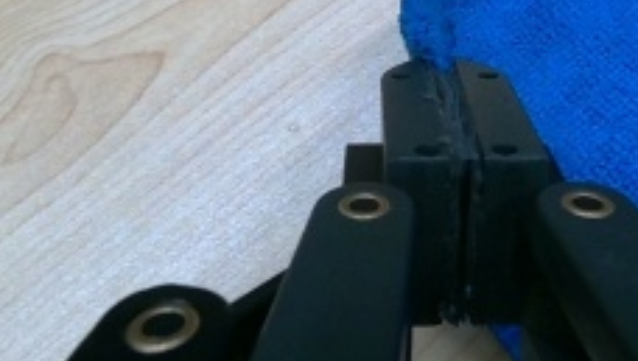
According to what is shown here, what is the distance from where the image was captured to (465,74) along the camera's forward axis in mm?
101

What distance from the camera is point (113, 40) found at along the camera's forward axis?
13.9cm

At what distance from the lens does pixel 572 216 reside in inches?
2.84

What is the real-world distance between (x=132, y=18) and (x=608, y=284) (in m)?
0.117

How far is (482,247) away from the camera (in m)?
0.084

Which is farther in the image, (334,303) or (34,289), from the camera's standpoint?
(34,289)

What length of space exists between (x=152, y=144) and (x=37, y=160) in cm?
2.4

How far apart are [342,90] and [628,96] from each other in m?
0.056

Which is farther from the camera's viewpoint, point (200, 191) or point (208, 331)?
point (200, 191)

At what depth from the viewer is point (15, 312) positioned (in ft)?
0.396

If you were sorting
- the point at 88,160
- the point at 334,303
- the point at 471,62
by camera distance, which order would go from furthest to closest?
the point at 88,160
the point at 471,62
the point at 334,303

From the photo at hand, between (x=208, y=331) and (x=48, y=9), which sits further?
(x=48, y=9)

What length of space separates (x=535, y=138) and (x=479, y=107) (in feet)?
0.037

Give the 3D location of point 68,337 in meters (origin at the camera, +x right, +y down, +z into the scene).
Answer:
(-0.044, 0.028, 0.118)

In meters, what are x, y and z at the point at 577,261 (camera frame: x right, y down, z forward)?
(0.029, 0.009, 0.065)

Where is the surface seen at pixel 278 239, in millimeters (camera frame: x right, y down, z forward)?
(-7, 11, 117)

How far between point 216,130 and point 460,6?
55 millimetres

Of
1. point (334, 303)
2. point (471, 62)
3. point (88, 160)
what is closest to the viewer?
point (334, 303)

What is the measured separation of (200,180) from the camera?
124mm

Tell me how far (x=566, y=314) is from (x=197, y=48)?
3.84 inches

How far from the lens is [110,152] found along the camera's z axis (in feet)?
0.424

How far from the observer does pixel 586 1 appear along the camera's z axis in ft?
0.366

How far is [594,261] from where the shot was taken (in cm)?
6.4
